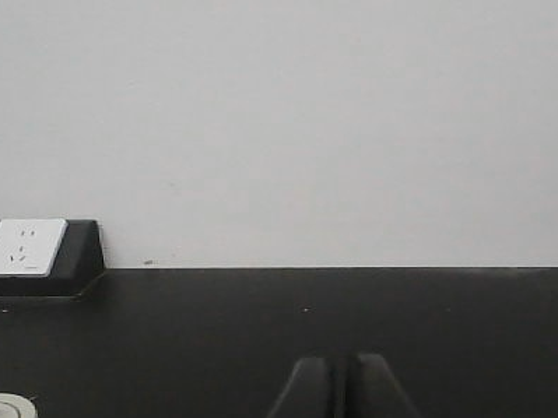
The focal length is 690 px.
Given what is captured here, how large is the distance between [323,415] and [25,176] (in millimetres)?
871

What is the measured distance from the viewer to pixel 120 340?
0.717 m

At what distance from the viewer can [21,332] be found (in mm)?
755

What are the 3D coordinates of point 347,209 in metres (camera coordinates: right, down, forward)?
(0.086, 0.000, 0.847)

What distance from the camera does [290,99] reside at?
2.675 ft

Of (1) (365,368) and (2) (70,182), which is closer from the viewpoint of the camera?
(1) (365,368)

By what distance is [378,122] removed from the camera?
0.807 meters

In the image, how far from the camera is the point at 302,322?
0.727m

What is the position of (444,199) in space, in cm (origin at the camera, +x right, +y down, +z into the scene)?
(20.2, -1.2, 82.5)

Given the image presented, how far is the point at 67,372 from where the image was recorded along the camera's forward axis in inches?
26.11

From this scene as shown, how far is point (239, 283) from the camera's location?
84.2 cm

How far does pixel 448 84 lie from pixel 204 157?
0.997 feet

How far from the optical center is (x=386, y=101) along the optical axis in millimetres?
798

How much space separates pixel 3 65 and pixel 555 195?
2.218 feet

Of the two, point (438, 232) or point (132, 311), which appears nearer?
point (132, 311)

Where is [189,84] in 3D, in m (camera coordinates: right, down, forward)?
(-0.103, -0.146, 0.829)

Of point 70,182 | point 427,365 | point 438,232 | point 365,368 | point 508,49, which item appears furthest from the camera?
point 70,182

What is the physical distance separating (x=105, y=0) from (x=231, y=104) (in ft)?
0.587

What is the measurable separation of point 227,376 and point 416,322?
20.9 cm

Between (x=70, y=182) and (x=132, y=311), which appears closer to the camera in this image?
(x=132, y=311)

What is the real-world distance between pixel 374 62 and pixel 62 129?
0.388m

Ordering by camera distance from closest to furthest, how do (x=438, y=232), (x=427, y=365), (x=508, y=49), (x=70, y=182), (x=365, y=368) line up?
1. (x=365, y=368)
2. (x=427, y=365)
3. (x=508, y=49)
4. (x=438, y=232)
5. (x=70, y=182)

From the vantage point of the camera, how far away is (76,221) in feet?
2.936
